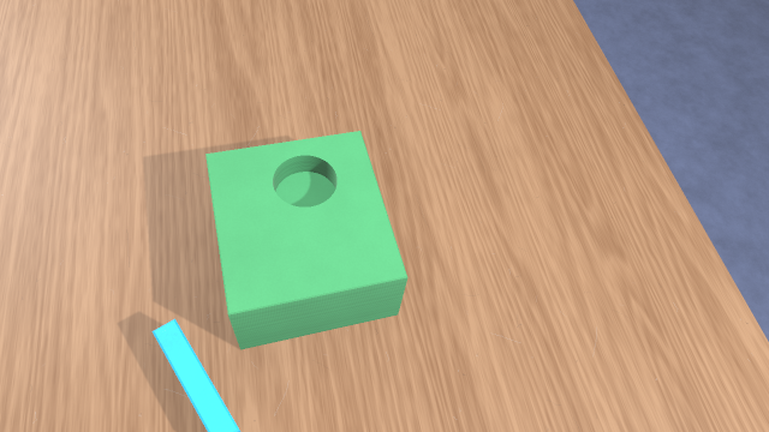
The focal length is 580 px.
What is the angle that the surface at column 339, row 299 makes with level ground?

~90 deg

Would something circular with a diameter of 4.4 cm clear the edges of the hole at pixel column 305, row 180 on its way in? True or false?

false

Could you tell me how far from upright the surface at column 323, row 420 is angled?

~90 deg

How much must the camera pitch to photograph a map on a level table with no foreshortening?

~33 deg

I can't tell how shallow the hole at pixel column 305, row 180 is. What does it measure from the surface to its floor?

~1.3 cm

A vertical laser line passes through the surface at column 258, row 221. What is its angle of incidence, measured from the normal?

~0 deg

